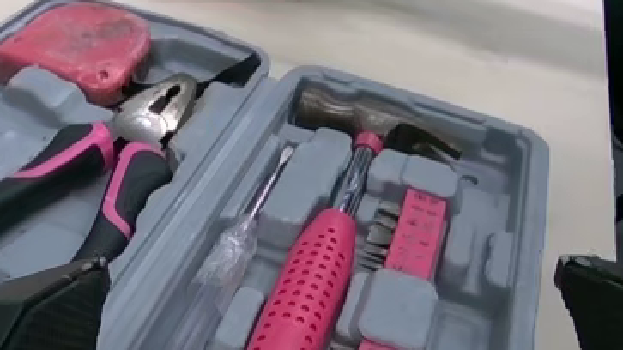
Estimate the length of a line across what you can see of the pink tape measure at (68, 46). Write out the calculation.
Real span: about 5.9 cm
Edge pixels: (14, 34), (143, 64)
Span in pixels = sqrt((143 - 14)^2 + (64 - 34)^2) = 132 px
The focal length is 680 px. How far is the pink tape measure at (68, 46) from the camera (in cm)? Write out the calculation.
Distance from the camera = focal length * real span / span in pixels = 680 * 5.9 / 132 = 30.4 cm
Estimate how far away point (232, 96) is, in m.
0.29
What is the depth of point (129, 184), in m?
0.24
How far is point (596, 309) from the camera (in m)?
0.09
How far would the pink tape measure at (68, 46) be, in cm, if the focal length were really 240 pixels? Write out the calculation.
Distance from the camera = focal length * real span / span in pixels = 240 * 5.9 / 132 = 10.7 cm
